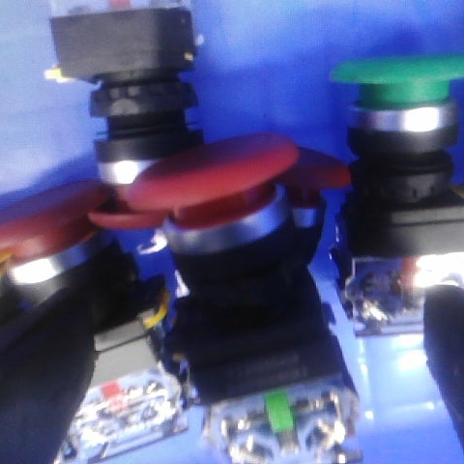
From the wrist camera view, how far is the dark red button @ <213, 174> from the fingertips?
Around 5 cm
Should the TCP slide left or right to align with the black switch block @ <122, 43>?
Left
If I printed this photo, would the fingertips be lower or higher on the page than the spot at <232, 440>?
Higher
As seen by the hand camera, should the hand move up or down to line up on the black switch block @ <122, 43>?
Up
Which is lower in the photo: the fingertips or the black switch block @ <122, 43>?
The fingertips
